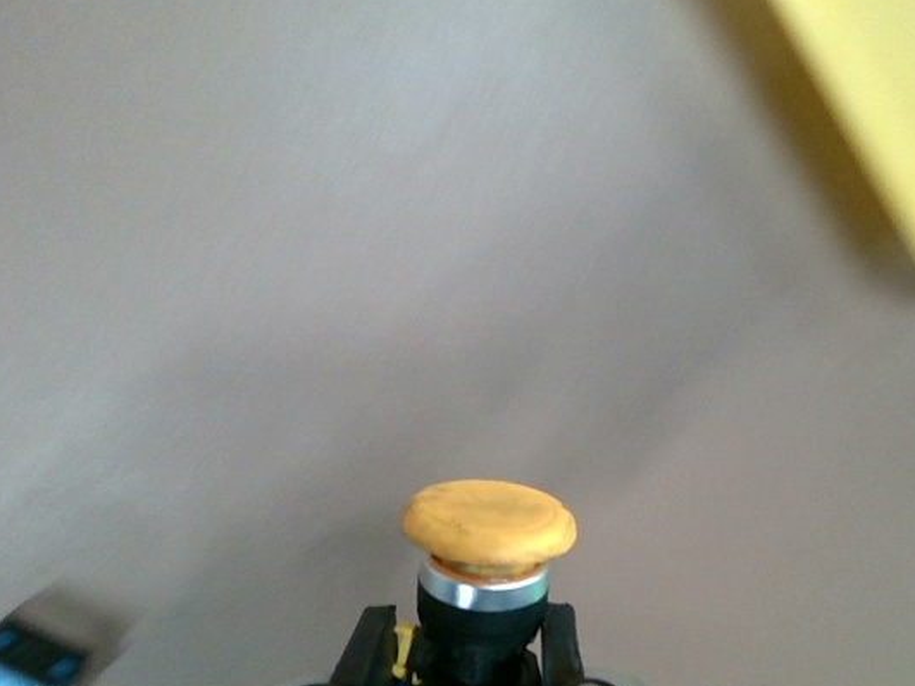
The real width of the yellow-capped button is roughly 3.7 cm.
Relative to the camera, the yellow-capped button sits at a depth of 13.7 cm.
